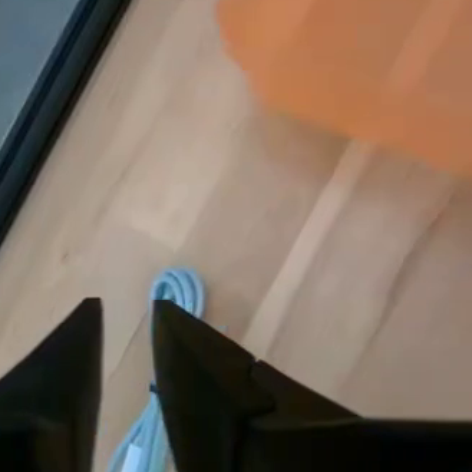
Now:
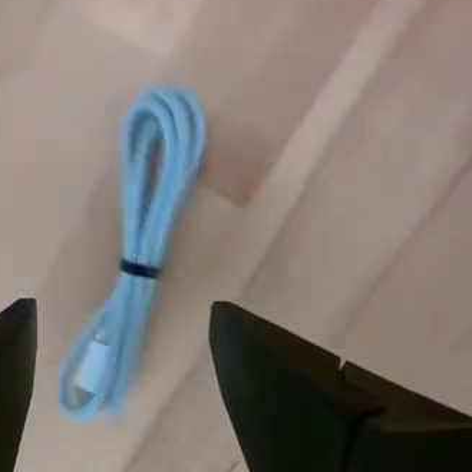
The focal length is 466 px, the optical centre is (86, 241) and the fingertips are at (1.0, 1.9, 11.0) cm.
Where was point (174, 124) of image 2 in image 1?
[182, 292]
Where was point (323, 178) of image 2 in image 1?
[287, 332]
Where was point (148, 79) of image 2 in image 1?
[167, 262]
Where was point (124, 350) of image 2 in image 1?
[152, 455]
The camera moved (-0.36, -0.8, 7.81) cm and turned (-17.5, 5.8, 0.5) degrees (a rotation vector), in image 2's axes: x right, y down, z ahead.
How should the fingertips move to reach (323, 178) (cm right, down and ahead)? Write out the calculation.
Match in image 1: (287, 332)
Lens distortion: small
Without the rotation = (287, 332) rotated by (17.5, -5.8, -0.5) degrees = (231, 186)
Disparity in x = 231 - 323 = -92 px
Pixels from centre = 231 - 86 = 145 px
Depth = (focal length × move right - pixels from centre × move ahead) / disparity = (466 × (-0.36) - 145 × 7.81) / (-92) = (-167.76 - 1132.45) / (-92) = -1300.21 / (-92) = 14.1 cm
Right of the camera = (x - centre x) × depth / focal length = (323 - 86) × 14.1 / 466 = 7.2 cm
Down from the camera = (y - centre y) × depth / focal length = (178 - 241) × 14.1 / 466 = -1.9 cm
From the fingertips = (right, down, depth) - fingertips = (7.2, -1.9, 14.1) - (1.0, 1.9, 11.0) = (6.2, -3.8, 3.1) cm
Is that point where the fingertips would close? no
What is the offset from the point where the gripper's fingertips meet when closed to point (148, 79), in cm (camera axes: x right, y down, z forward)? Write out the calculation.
Match in image 1: (167, 262)
Lens distortion: small
Without the rotation = (167, 262) rotated by (17.5, -5.8, -0.5) degrees = (120, 117)
Disparity in y = 117 - 79 = 38 px
Pixels from centre = 117 - 241 = -124 px
Depth = (focal length × move down - pixels from centre × move ahead) / disparity = (466 × (-0.8) - (-124) × 7.81) / 38 = (-372.8 - (-968.44)) / 38 = 595.64 / 38 = 15.7 cm
Right of the camera = (x - centre x) × depth / focal length = (148 - 86) × 15.7 / 466 = 2.1 cm
Down from the camera = (y - centre y) × depth / focal length = (79 - 241) × 15.7 / 466 = -5.5 cm
From the fingertips = (right, down, depth) - fingertips = (2.1, -5.5, 15.7) - (1.0, 1.9, 11.0) = (1.1, -7.4, 4.7) cm
Is that point where the fingertips would close? no
